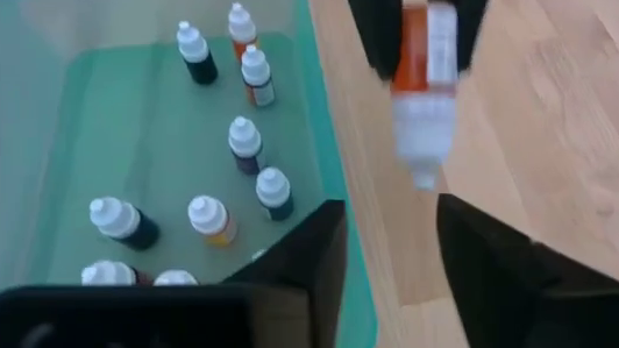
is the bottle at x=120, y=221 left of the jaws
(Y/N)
Y.
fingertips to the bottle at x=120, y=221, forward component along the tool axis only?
61 mm.
